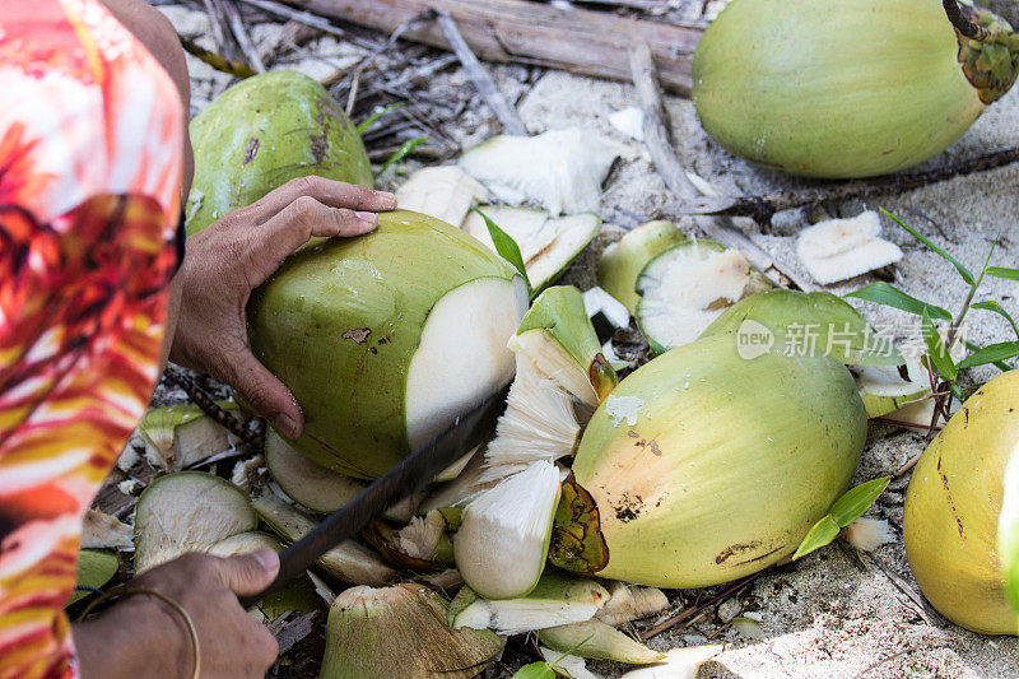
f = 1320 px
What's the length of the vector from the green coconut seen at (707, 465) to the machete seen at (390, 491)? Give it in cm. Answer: About 21.2 cm
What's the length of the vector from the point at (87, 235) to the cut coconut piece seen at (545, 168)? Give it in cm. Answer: About 69.0 cm
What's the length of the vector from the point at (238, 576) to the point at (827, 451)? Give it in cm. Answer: About 39.4 cm
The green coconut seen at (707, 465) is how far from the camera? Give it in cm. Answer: About 85.9 cm
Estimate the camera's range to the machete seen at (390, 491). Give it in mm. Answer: About 888 mm
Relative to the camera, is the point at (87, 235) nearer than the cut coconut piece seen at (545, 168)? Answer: Yes
